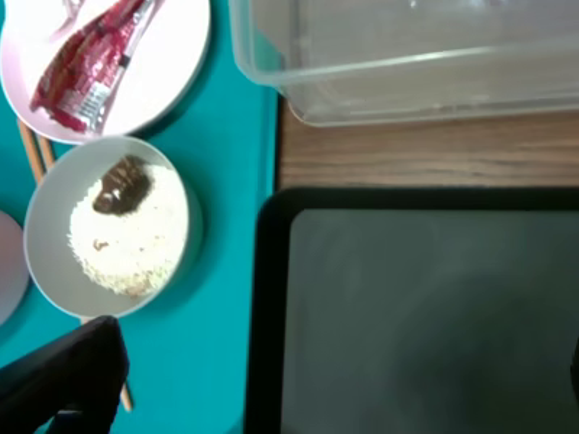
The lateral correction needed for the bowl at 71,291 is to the left.
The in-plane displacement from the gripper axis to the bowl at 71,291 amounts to 19.0 cm left and 13.7 cm down.
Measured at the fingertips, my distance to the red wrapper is 35.6 cm.
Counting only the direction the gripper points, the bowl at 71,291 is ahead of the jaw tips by 18.5 cm.
